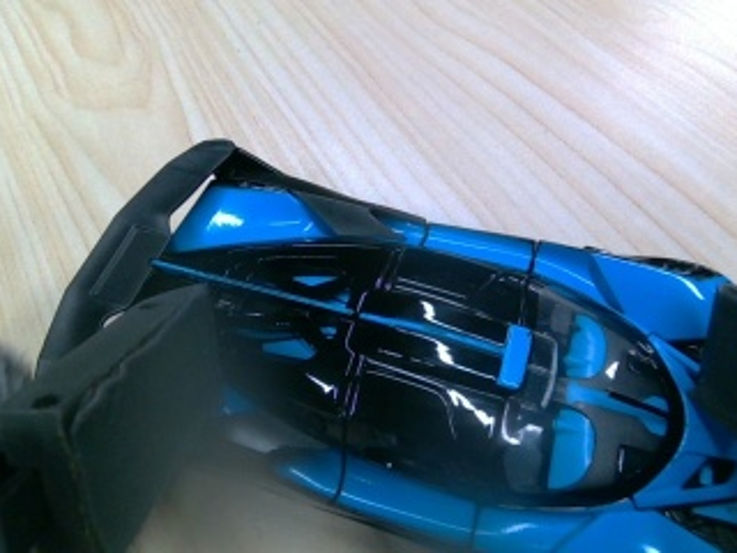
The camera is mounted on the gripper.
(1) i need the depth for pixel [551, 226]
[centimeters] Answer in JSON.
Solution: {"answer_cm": 13.5}
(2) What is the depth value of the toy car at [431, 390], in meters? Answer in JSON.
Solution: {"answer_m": 0.085}
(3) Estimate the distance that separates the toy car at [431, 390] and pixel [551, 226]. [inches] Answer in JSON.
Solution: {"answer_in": 2.8}
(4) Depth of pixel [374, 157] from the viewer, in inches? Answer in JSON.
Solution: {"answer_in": 6.2}
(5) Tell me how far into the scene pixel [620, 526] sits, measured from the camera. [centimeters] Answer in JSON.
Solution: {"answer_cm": 7.9}
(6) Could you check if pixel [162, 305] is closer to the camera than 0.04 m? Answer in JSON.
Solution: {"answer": false}
